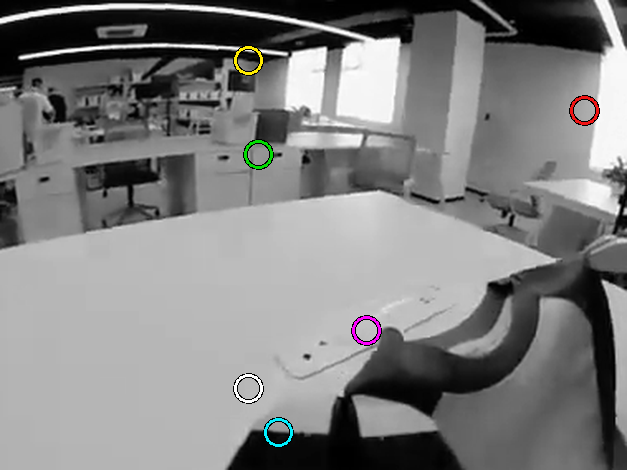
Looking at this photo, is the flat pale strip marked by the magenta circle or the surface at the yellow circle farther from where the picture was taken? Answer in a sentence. Of the flat pale strip marked by the magenta circle and the surface at the yellow circle, the more remote from the camera is the surface at the yellow circle.
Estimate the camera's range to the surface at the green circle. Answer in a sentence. The surface at the green circle lies at roughly 231.2 centimetres from the camera.
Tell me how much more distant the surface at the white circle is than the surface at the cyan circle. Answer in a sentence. How much farther the surface at the white circle is than the surface at the cyan circle from the camera: 25.8 centimetres.
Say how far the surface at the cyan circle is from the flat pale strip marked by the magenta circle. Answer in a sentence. From the surface at the cyan circle to the flat pale strip marked by the magenta circle it is 38.5 centimetres.
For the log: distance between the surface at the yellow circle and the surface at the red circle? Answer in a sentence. The distance of the surface at the yellow circle from the surface at the red circle is about 575.0 centimetres.
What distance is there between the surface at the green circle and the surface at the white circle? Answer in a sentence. A straight line from the surface at the green circle to the surface at the white circle would be 211.2 centimetres long.
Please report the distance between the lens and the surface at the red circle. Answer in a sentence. The z-distance from the camera to the surface at the red circle is 336.0 centimetres.
